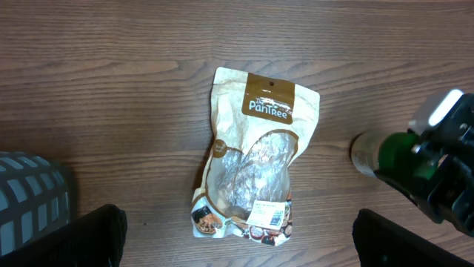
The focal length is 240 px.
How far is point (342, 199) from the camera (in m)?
0.370
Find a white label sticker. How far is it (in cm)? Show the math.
Pixel: (267, 214)
Edge pixels: (264, 227), (267, 202)
Size in the image = sqrt((267 - 264)**2 + (227 - 202)**2) = 25 px
Real size ~ 3.4 cm
Distance = focal length * real size / size in the image = 240 * 3.4 / 25 = 32.6 cm
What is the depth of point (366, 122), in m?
0.373
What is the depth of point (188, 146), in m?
0.332
